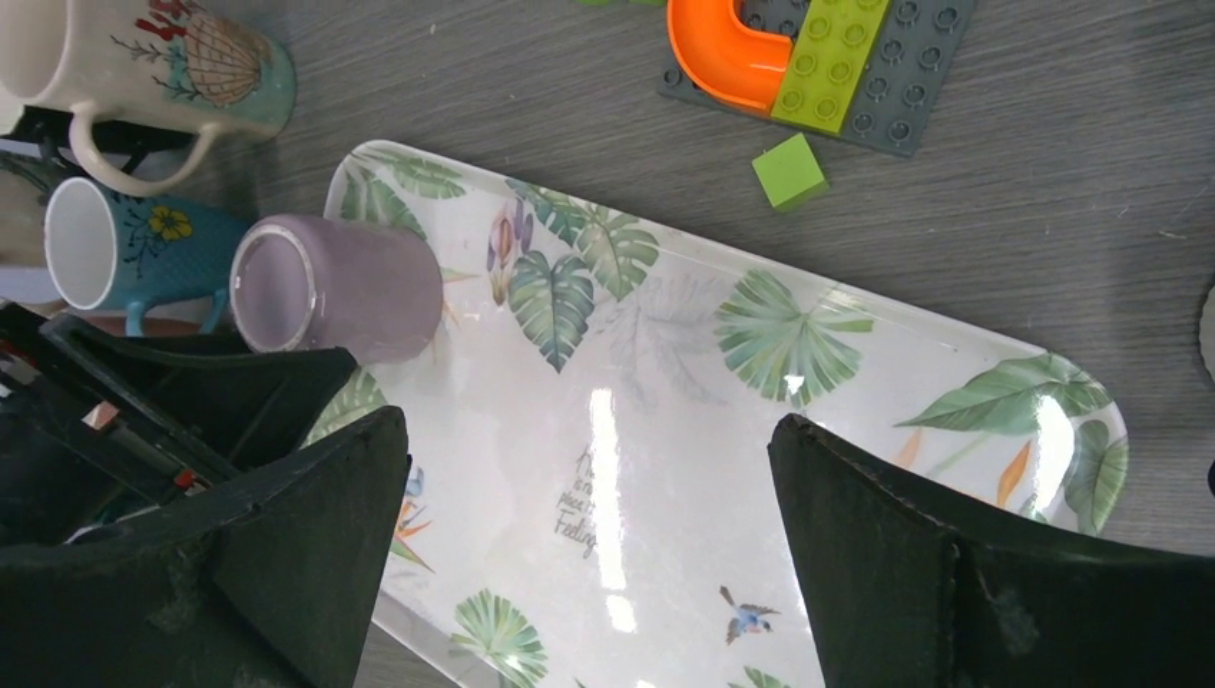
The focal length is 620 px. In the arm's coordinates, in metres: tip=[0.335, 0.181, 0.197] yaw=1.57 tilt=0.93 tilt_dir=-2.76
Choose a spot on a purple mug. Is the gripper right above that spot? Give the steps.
Purple mug: pixel (335, 280)
Going straight down, the gripper lands at: (750, 378)
Offset right in the picture ~ -0.200 m
Offset up in the picture ~ 0.050 m
Picture right, in the arm's axes = (cos(yaw), sin(yaw)) = (cos(1.57), sin(1.57)) = (0.001, 1.000)
Picture up, in the arm's axes = (-sin(yaw), cos(yaw)) = (-1.000, 0.001)
Move = offset right * picture right + offset up * picture up = -0.200 * (0.001, 1.000) + 0.050 * (-1.000, 0.001) = (-0.050, -0.200) m
Target = tip + move = (0.335, 0.181) + (-0.050, -0.200) = (0.285, -0.019) m
Length of the move = sqrt((-0.050)**2 + (-0.200)**2) = 0.206 m
Lined up (within 0.02 m)? 0.206 >= 0.02, so no
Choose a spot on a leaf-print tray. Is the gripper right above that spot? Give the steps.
Leaf-print tray: pixel (588, 572)
Going straight down, the gripper lands at: (750, 378)
Offset right in the picture ~ -0.093 m
Offset up in the picture ~ -0.115 m
Picture right, in the arm's axes = (cos(yaw), sin(yaw)) = (cos(1.57), sin(1.57)) = (0.001, 1.000)
Picture up, in the arm's axes = (-sin(yaw), cos(yaw)) = (-1.000, 0.001)
Move = offset right * picture right + offset up * picture up = -0.093 * (0.001, 1.000) + (-0.115) * (-1.000, 0.001) = (0.115, -0.093) m
Target = tip + move = (0.335, 0.181) + (0.115, -0.093) = (0.450, 0.088) m
Length of the move = sqrt(0.115**2 + (-0.093)**2) = 0.148 m
Lined up (within 0.02 m)? 0.148 >= 0.02, so no
